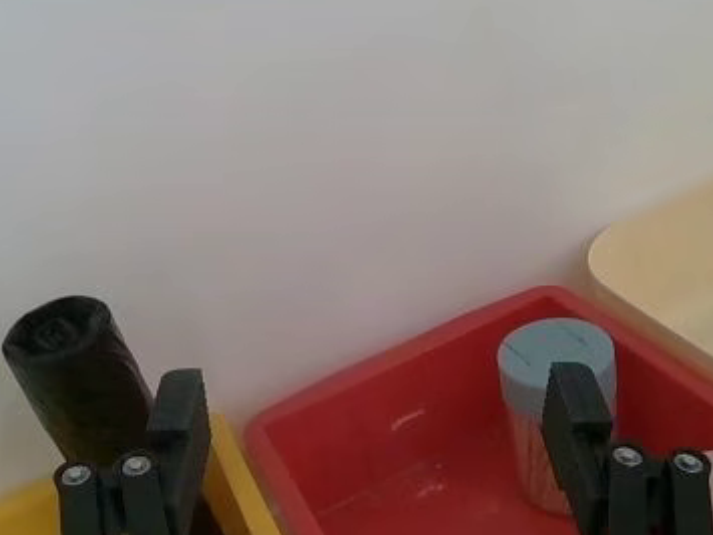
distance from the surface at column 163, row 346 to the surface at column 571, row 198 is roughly 23.0 centimetres
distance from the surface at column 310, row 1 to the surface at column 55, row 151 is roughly 12.2 centimetres
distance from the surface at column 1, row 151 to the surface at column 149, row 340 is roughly 10.2 centimetres
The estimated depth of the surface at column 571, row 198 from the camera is 43.4 centimetres.
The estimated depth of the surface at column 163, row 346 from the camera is 36.0 centimetres.
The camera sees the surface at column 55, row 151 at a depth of 31.5 centimetres.
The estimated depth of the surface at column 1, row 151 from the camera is 30.6 centimetres.
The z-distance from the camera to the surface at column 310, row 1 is 34.0 centimetres.
